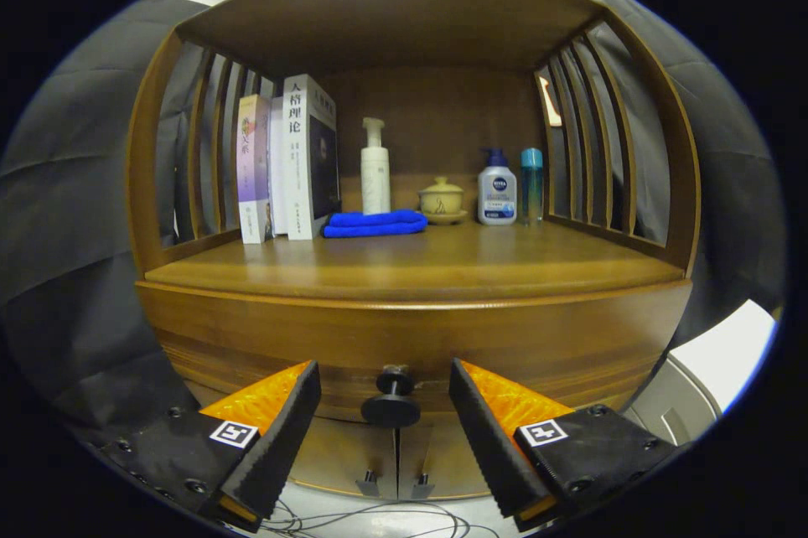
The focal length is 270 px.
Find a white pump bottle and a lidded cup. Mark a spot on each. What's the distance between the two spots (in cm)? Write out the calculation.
White pump bottle: pixel (375, 167), depth ≈ 37.7 cm
Lidded cup: pixel (442, 199), depth ≈ 38.8 cm
Difference in the image plane ≈ 11.0 cm
Depth difference = 38.8 - 37.7 = 1.1 cm
Total distance = √(difference in the image plane² + depth difference²) = √(11.0² + 1.1²) = 11.1 cm
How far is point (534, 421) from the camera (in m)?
0.072
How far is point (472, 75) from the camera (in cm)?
40.2
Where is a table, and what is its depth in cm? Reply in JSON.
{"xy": [434, 267], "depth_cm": 20.6}
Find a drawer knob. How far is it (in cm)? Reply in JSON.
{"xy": [391, 401], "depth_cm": 13.1}
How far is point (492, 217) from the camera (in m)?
0.397
